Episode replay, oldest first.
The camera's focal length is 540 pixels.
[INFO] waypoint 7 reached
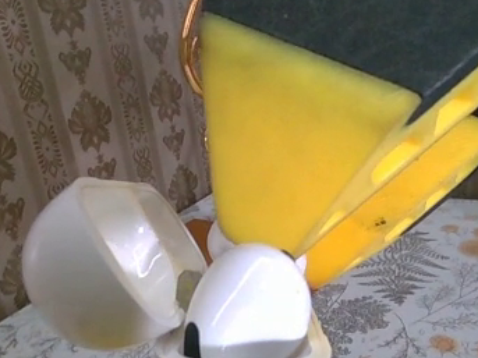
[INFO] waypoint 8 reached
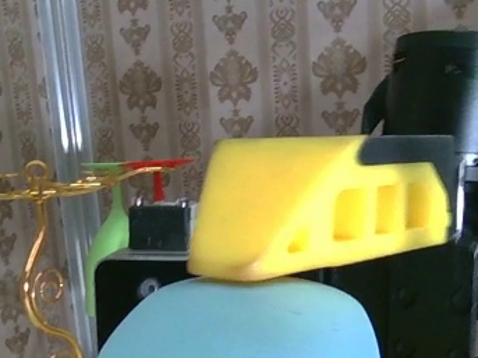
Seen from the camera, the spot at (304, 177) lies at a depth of 3.9 inches.
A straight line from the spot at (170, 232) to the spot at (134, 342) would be 4.9 inches long.
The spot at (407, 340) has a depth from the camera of 6.0 inches.
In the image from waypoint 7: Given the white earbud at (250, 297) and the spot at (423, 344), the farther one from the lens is the spot at (423, 344).
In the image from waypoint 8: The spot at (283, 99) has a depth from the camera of 28.7 inches.
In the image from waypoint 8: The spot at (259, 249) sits 3.6 inches from the camera.
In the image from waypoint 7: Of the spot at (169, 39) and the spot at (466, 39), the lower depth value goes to the spot at (466, 39).
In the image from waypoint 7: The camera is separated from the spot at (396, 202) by 5.4 inches.
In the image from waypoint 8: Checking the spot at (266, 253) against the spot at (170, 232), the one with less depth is the spot at (266, 253).
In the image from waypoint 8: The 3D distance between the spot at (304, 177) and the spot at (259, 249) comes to 0.7 inches.
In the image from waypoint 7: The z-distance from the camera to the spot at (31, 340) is 19.7 inches.
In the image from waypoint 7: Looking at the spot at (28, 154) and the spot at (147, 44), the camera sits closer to the spot at (28, 154).
